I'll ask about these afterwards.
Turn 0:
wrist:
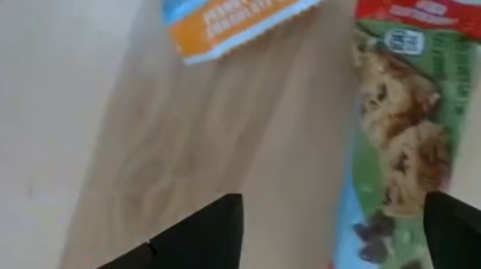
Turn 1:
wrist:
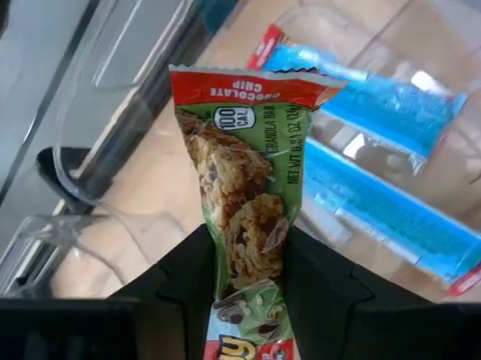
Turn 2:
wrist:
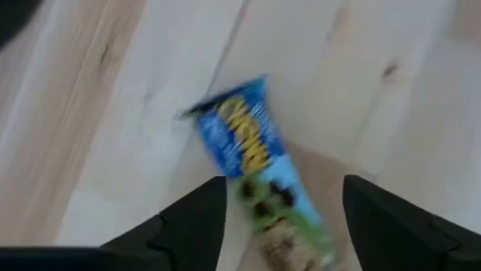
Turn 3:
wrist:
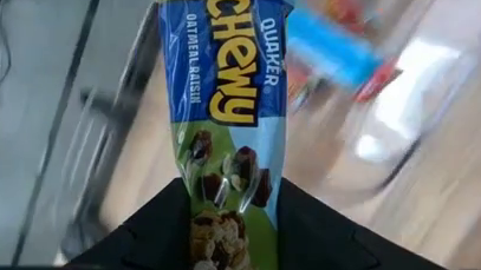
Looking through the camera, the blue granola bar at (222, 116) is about 8.8 cm away.
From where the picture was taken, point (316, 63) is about 29.8 cm away.
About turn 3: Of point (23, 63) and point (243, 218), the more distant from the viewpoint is point (23, 63).
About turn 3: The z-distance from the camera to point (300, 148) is 32.9 cm.
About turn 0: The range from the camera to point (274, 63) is 12.1 cm.
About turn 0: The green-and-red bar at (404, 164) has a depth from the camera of 10.8 cm.
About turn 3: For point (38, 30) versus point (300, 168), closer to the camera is point (300, 168).
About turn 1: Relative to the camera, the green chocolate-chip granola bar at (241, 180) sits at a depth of 8.7 cm.
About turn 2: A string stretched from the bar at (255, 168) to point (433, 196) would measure 8.7 cm.
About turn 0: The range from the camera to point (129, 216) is 13.5 cm.
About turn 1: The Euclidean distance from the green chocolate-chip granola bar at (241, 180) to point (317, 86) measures 3.6 cm.
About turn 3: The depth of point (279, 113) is 8.9 cm.
